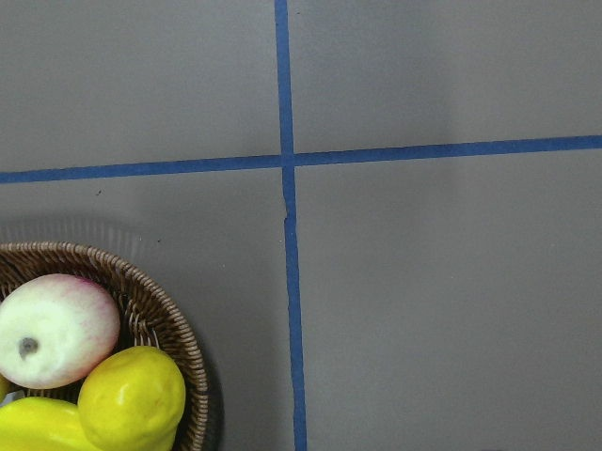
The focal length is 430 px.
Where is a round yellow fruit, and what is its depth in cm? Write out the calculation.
Pixel: (133, 396)
Edge pixels: (79, 398), (184, 398)
Size in the image = 184 - 79 = 105 px
True size ≈ 6.8 cm
Depth = focal length * true size / size in the image = 430 * 6.8 / 105 = 27.8 cm
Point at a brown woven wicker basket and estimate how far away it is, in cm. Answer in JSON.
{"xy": [153, 321], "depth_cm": 34.6}
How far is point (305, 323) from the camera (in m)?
0.352
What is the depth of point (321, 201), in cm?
34.8
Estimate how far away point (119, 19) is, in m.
0.358
